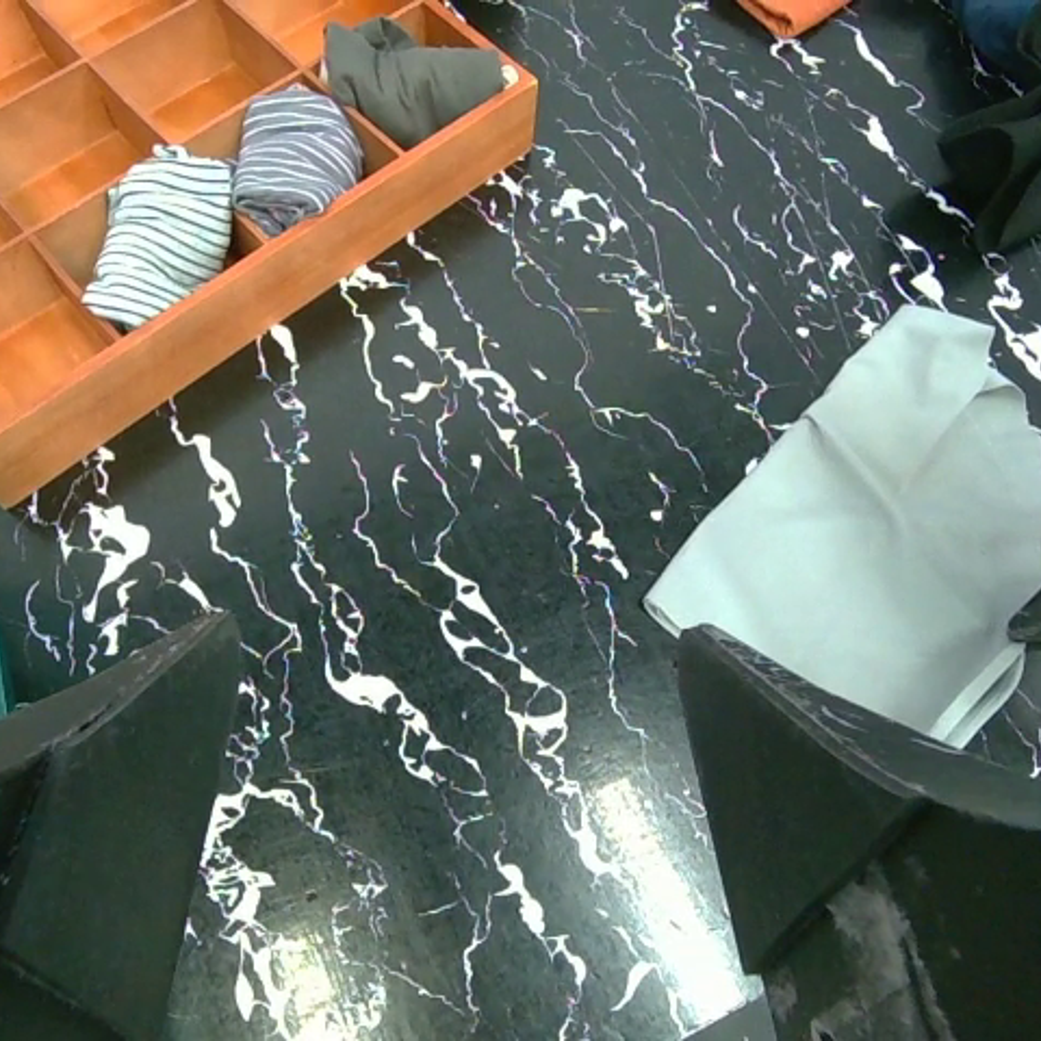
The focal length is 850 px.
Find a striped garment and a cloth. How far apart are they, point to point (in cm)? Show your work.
Striped garment: at (300, 150), depth ≈ 41.6 cm
Cloth: at (170, 207), depth ≈ 39.3 cm
Difference in the image plane ≈ 6.7 cm
Depth difference = 41.6 - 39.3 = 2.3 cm
Straight-line distance = sqrt(difference in the image plane^2 + depth difference^2) = sqrt(6.7^2 + 2.3^2) = 7.1 cm
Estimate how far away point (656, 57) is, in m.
0.519
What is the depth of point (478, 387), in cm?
42.9
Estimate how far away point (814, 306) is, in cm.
44.9
